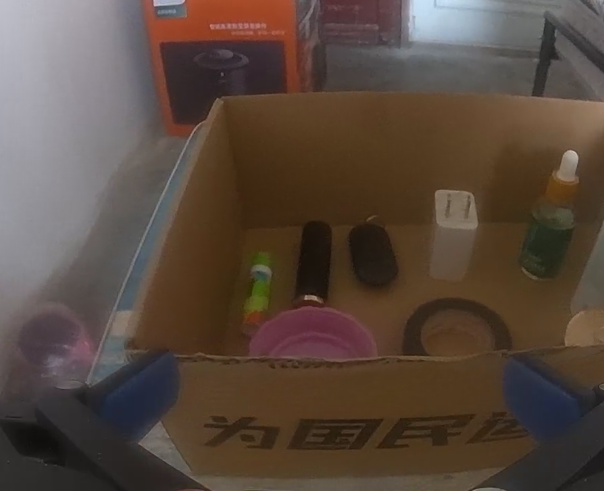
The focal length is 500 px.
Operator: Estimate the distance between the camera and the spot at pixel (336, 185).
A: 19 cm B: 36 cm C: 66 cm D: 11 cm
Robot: B
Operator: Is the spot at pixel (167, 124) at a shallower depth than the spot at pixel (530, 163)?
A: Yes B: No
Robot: B
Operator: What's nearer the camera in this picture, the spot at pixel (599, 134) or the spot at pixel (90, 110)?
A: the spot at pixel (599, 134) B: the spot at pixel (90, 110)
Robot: A
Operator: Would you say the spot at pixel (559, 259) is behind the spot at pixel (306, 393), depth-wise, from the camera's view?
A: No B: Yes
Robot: B
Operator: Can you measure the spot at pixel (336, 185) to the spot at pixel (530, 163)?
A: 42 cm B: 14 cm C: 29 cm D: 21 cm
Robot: B
